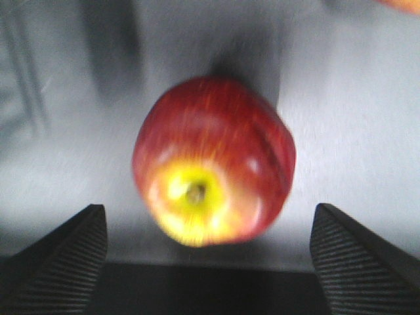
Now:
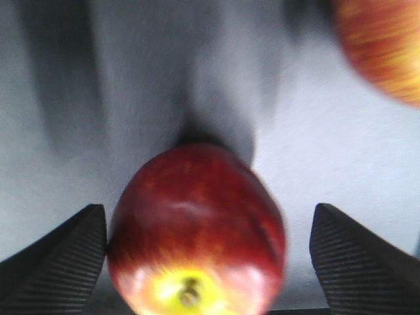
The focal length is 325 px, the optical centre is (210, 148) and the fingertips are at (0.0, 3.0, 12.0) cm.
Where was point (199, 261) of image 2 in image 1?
[202, 157]
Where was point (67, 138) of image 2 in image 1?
[111, 84]
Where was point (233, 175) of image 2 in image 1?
[242, 93]
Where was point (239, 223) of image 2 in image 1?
[241, 127]
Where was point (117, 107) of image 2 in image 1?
[152, 51]
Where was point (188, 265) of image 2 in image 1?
[193, 160]
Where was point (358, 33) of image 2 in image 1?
out of view
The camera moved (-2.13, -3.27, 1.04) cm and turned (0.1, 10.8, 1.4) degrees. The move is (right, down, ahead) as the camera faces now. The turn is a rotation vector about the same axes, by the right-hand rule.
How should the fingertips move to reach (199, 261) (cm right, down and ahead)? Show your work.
In image 1: (202, 157)
Lens distortion: small
Corrected for the turn = (202, 157) rotated by (-0.1, -10.8, -1.4) degrees = (140, 159)
Disparity in y = 159 - 261 = -102 px
Pixels from centre = 159 - 148 = 11 px
Depth = (focal length * move down - pixels from centre * move ahead) / disparity = (325 * (-3.27) - 11 * 1.04) / (-102) = (-1062.75 - 11.44) / (-102) = -1074.19 / (-102) = 10.5 cm
Right of the camera = (x - centre x) * depth / focal length = (199 - 210) * 10.5 / 325 = -0.4 cm
Down from the camera = (y - centre y) * depth / focal length = (261 - 148) * 10.5 / 325 = 3.7 cm
Offset = (right, down, depth) - fingertips = (-0.4, 3.7, 10.5) - (0.0, 3.0, 12.0) = (-0.4, 0.7, -1.5) cm
Would the fingertips close on that exact spot? yes
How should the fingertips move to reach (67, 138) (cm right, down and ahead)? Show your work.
In image 1: (111, 84)
Lens distortion: small
Corrected for the turn = (111, 84) rotated by (-0.1, -10.8, -1.4) degrees = (37, 83)
Disparity in y = 83 - 138 = -55 px
Pixels from centre = 83 - 148 = -65 px
Depth = (focal length * move down - pixels from centre * move ahead) / disparity = (325 * (-3.27) - (-65) * 1.04) / (-55) = (-1062.75 - (-67.6)) / (-55) = -995.15 / (-55) = 18.1 cm
Right of the camera = (x - centre x) * depth / focal length = (67 - 210) * 18.1 / 325 = -8.0 cm
Down from the camera = (y - centre y) * depth / focal length = (138 - 148) * 18.1 / 325 = -0.6 cm
Offset = (right, down, depth) - fingertips = (-8.0, -0.6, 18.1) - (0.0, 3.0, 12.0) = (-8.0, -3.6, 6.1) cm
Would the fingertips close on that exact spot? no
